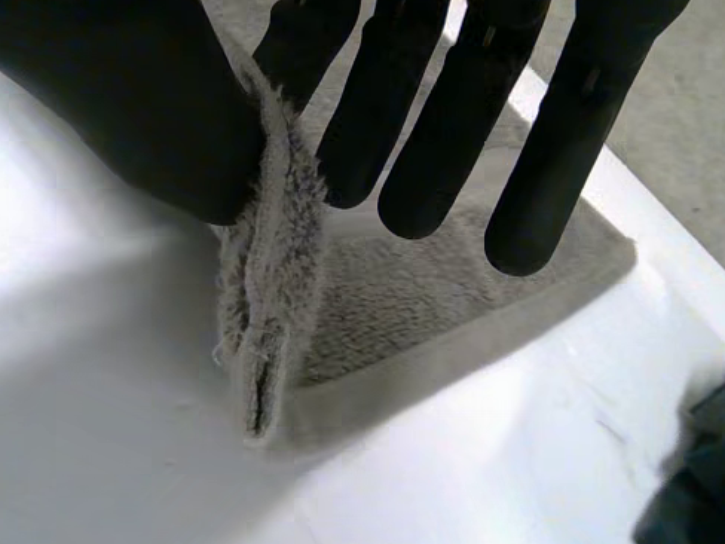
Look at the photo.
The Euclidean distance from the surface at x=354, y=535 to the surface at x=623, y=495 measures 5.1 inches.
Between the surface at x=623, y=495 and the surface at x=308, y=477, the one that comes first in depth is the surface at x=308, y=477.
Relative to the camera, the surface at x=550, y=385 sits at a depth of 9.9 inches.
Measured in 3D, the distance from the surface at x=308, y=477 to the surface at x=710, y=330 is 15.0 inches.
